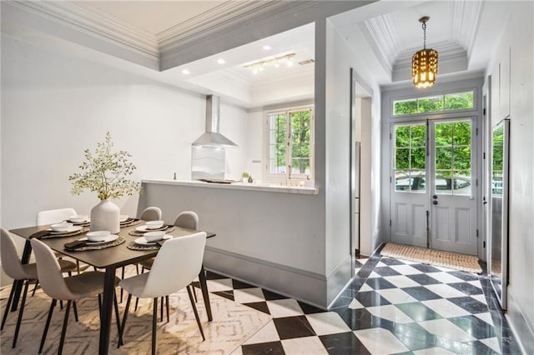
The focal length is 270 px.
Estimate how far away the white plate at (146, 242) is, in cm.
196.1
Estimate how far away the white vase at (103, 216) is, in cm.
221.1
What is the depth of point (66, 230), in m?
2.26
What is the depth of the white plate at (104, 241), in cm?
199.8
